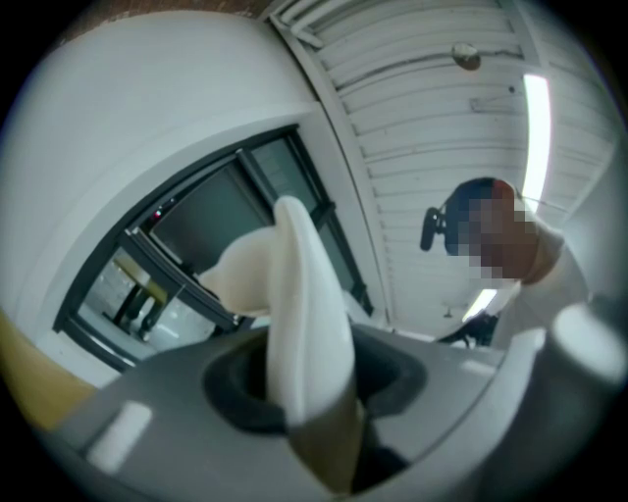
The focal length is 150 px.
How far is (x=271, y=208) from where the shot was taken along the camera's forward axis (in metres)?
1.083

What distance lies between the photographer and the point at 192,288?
25.48 inches

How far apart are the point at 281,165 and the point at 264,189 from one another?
19.53 inches

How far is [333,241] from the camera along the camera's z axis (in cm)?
194.8

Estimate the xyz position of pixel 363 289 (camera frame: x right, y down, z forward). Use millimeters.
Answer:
(865, 708, 2607)

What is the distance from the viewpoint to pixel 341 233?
6.267ft

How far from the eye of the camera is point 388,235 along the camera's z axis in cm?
188.1

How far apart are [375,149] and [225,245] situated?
1572 millimetres

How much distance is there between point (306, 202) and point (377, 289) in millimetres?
2002

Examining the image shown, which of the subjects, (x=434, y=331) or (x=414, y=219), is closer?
(x=414, y=219)

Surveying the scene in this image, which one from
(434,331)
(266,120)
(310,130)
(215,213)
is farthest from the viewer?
(434,331)

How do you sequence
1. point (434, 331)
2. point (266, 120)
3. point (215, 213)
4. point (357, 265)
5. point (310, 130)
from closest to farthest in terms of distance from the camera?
point (266, 120)
point (215, 213)
point (310, 130)
point (357, 265)
point (434, 331)

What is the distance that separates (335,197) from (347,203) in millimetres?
155

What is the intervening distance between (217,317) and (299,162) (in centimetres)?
152.4

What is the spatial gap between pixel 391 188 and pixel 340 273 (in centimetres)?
134.1

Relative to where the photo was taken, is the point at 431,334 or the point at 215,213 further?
the point at 431,334

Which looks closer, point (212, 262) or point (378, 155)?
point (212, 262)

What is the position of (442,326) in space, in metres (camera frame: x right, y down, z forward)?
(3.047, 1.842, 2.718)

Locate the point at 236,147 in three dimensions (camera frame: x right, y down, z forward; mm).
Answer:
(-494, -648, 743)

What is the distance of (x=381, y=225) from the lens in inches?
72.13

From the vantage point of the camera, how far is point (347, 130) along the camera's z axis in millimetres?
1126

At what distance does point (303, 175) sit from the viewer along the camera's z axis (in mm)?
1475

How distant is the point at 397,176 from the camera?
128.5cm
